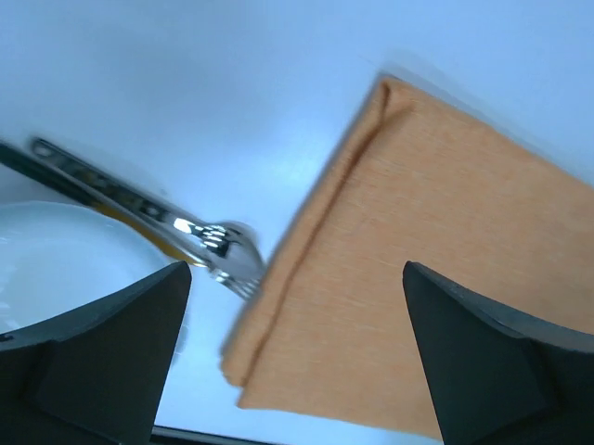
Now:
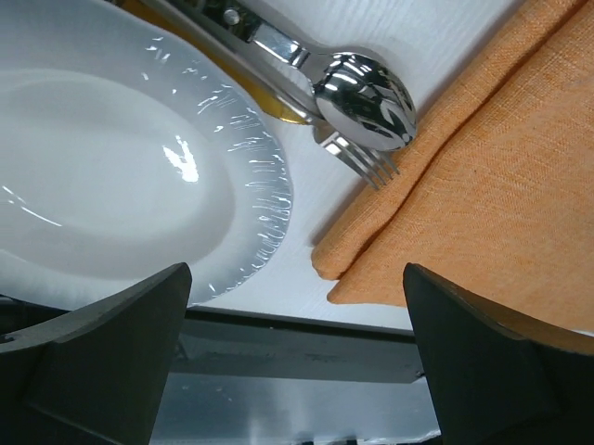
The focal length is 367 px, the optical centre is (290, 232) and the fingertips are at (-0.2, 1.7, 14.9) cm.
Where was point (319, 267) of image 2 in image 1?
[226, 373]
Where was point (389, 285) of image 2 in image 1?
[281, 387]
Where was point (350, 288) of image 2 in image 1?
[252, 392]
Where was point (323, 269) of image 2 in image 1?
[229, 374]
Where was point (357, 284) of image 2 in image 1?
[257, 387]
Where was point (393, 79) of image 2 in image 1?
[244, 238]
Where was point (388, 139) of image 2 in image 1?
[251, 273]
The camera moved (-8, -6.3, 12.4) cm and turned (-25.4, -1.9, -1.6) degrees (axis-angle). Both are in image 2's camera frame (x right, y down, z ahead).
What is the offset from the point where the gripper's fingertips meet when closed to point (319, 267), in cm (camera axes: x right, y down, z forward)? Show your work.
In image 1: (226, 373)
Lens distortion: small
Corrected for the turn = (226, 373) rotated by (25.4, 1.9, 1.6) degrees = (241, 202)
Disparity in x = 241 - 319 = -78 px
Pixels from centre = 241 - 290 = -49 px
Depth = (focal length · move right - pixels from centre · move ahead) / disparity = (367 · (-8) - (-49) · 12.4) / (-78) = (-2936 - (-607.6)) / (-78) = -2328.4 / (-78) = 29.9 cm
Right of the camera = (x - centre x) · depth / focal length = (319 - 290) · 29.9 / 367 = 2.4 cm
Down from the camera = (y - centre y) · depth / focal length = (267 - 232) · 29.9 / 367 = 2.9 cm
From the fingertips = (right, down, depth) - fingertips = (2.4, 2.9, 29.9) - (-0.2, 1.7, 14.9) = (2.6, 1.2, 15.0) cm
If I closed now, would that point be between the fingertips? no
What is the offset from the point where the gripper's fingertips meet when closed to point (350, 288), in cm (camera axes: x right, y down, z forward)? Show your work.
In image 1: (252, 392)
Lens distortion: small
Corrected for the turn = (252, 392) rotated by (25.4, 1.9, 1.6) degrees = (265, 219)
Disparity in x = 265 - 350 = -85 px
Pixels from centre = 265 - 290 = -25 px
Depth = (focal length · move right - pixels from centre · move ahead) / disparity = (367 · (-8) - (-25) · 12.4) / (-85) = (-2936 - (-310)) / (-85) = -2626 / (-85) = 30.9 cm
Right of the camera = (x - centre x) · depth / focal length = (350 - 290) · 30.9 / 367 = 5.1 cm
Down from the camera = (y - centre y) · depth / focal length = (288 - 232) · 30.9 / 367 = 4.7 cm
From the fingertips = (right, down, depth) - fingertips = (5.1, 4.7, 30.9) - (-0.2, 1.7, 14.9) = (5.3, 3.0, 16.0) cm
If I closed now, would that point be between the fingertips? no
